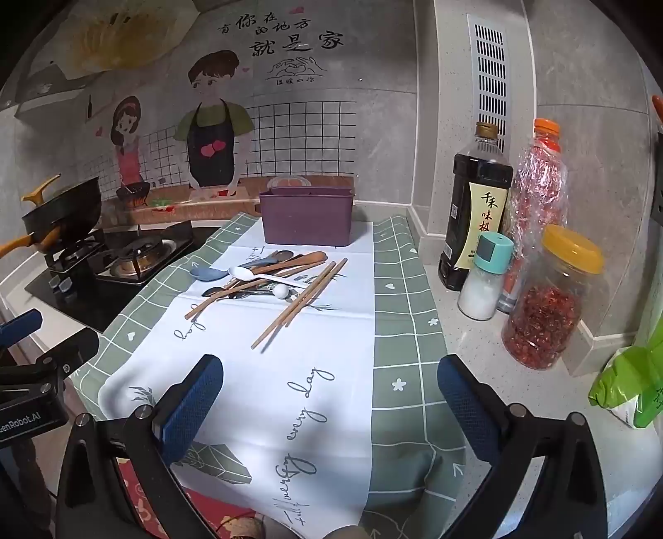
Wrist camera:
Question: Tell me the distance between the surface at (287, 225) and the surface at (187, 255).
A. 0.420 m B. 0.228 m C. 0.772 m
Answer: B. 0.228 m

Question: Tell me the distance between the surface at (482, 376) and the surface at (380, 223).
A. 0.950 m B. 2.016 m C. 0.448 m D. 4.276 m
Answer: C. 0.448 m

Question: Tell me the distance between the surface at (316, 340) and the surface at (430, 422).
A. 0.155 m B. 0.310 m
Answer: A. 0.155 m

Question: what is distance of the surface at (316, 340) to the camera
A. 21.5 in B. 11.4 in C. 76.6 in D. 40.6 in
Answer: B. 11.4 in

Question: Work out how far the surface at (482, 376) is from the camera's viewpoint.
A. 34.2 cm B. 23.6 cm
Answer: B. 23.6 cm

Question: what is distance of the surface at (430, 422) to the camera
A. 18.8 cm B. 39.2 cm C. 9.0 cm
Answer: A. 18.8 cm

